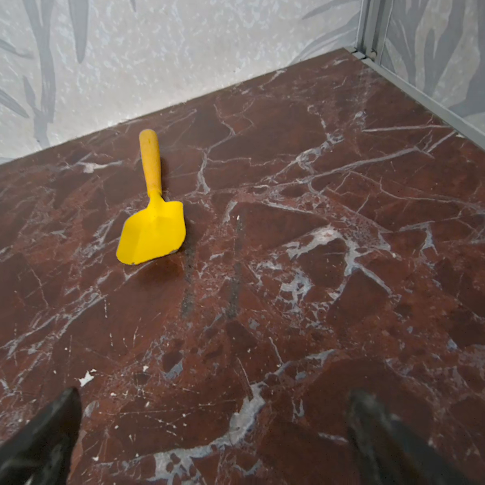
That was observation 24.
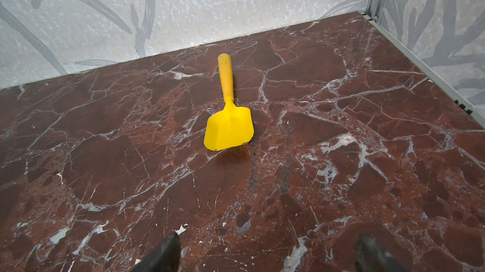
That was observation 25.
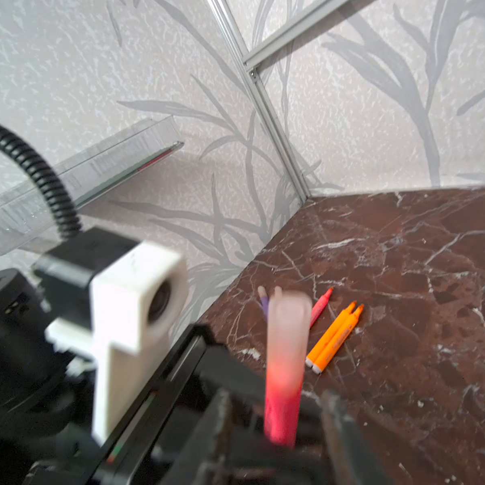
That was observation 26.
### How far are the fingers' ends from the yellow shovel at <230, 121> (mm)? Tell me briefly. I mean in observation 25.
Looks like 228 mm.

